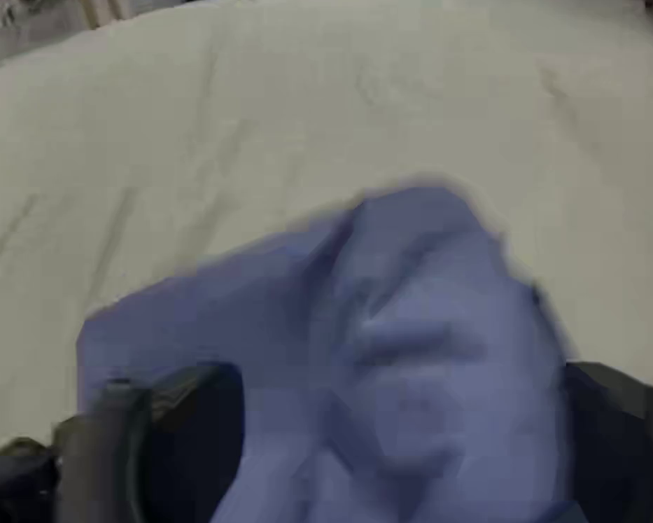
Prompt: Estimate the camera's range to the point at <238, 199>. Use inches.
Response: The camera is 11.7 inches from the point at <238, 199>.

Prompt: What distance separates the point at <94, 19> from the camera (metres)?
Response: I'd say 1.337 metres.

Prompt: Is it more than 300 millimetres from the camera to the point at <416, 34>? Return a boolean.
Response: true

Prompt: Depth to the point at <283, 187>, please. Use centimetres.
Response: Looks like 30.0 centimetres.

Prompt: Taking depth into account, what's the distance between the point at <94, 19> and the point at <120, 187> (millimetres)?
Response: Around 1624 millimetres, point to point.

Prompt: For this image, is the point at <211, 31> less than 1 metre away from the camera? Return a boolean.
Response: true

